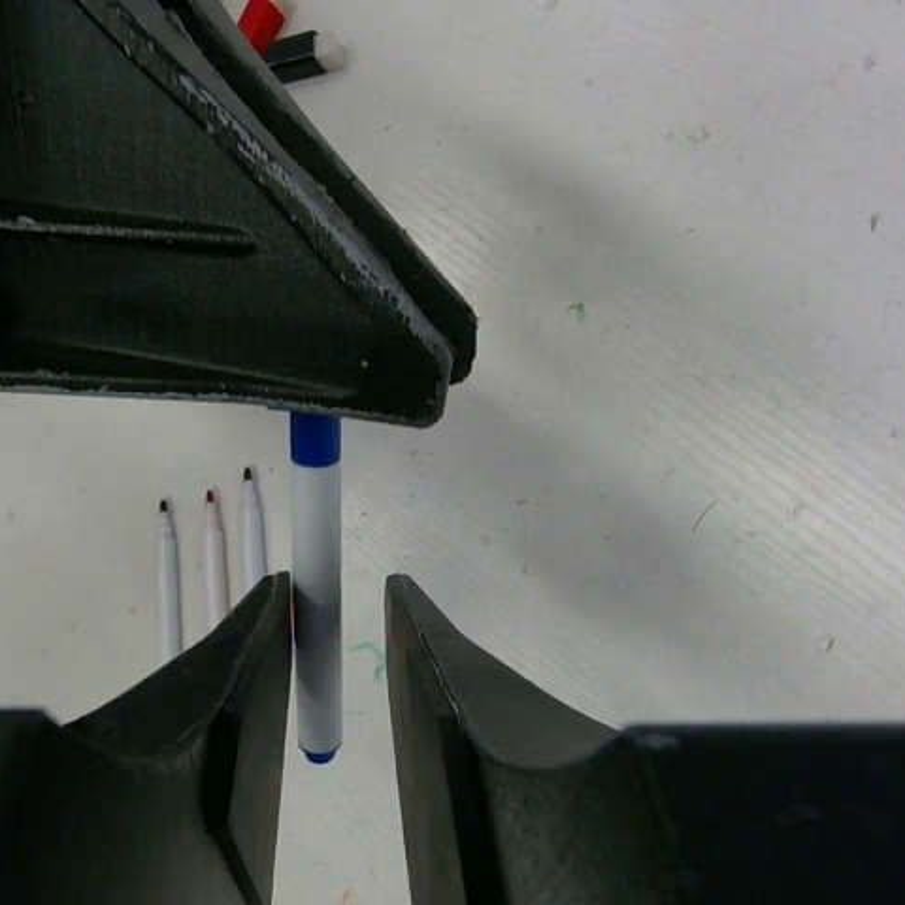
Is 6 centimeters more than the distance from the fingertips to the pen at (313, 432)? Yes or no? Answer: yes
